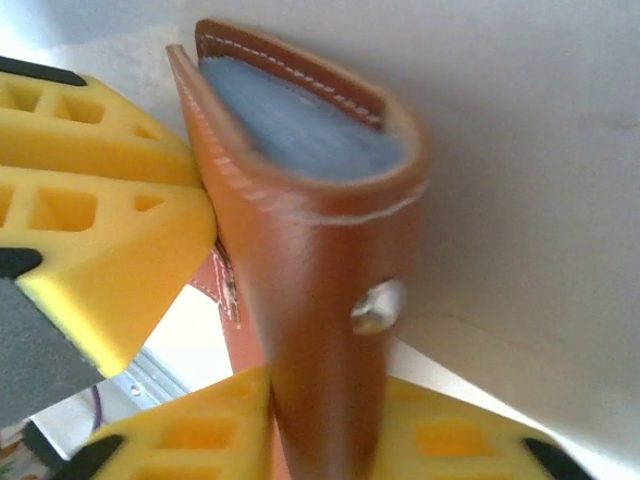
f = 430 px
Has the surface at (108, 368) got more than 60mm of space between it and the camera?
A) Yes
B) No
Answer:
A)
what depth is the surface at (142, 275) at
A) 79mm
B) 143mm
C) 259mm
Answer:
A)
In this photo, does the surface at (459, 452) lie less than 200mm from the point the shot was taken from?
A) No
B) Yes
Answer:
B)
